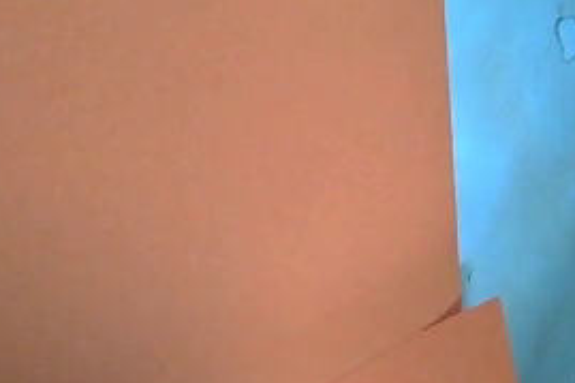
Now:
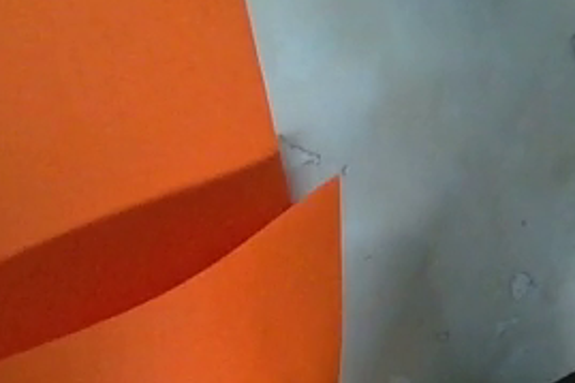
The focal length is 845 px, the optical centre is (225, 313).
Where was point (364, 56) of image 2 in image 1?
[499, 141]
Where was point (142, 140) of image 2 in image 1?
[271, 272]
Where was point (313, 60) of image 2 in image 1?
[451, 152]
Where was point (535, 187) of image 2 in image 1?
out of view
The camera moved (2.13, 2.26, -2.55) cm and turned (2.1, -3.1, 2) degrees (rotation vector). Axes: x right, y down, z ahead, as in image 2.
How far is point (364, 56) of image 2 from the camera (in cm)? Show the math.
In image 1: (499, 141)
Lens distortion: small
Corrected for the turn = (499, 141) rotated by (-2.1, 3.1, -2) degrees = (543, 160)
Disparity in x = 543 - 364 = 179 px
Pixels from centre = 543 - 225 = 318 px
Depth = (focal length * move right - pixels from centre * move ahead) / disparity = (845 * 2.13 - 318 * (-2.55)) / 179 = (1799.85 - (-810.9)) / 179 = 2610.75 / 179 = 14.6 cm
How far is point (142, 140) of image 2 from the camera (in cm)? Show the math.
In image 1: (271, 272)
Lens distortion: small
Corrected for the turn = (271, 272) rotated by (-2.1, 3.1, -2) degrees = (316, 301)
Disparity in x = 316 - 142 = 174 px
Pixels from centre = 316 - 225 = 91 px
Depth = (focal length * move right - pixels from centre * move ahead) / disparity = (845 * 2.13 - 91 * (-2.55)) / 174 = (1799.85 - (-232.05)) / 174 = 2031.9 / 174 = 11.7 cm
